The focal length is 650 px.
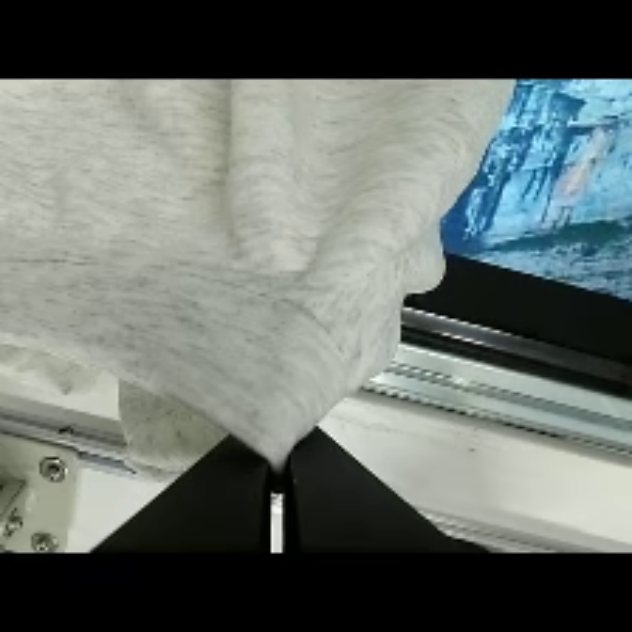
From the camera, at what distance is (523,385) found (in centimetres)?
42.7

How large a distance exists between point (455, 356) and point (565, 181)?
12.3cm

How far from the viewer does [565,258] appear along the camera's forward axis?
390 millimetres

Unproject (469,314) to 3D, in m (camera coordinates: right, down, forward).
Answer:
(0.124, -0.023, 0.411)

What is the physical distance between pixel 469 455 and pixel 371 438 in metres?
0.070

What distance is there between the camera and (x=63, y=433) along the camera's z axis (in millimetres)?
453

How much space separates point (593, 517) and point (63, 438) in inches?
14.95

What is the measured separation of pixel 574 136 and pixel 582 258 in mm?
72

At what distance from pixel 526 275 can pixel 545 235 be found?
26 mm

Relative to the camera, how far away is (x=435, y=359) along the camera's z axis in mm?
425

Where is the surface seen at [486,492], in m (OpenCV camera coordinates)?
(0.152, 0.101, 0.462)

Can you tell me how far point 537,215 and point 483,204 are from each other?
32mm

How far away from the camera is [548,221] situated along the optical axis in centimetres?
38.2

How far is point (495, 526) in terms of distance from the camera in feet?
1.548

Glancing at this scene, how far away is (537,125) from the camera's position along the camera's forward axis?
361 mm

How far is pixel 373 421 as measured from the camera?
44.6cm

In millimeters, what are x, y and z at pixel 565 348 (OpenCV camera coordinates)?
(187, -1, 415)

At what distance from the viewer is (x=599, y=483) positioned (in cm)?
45.1
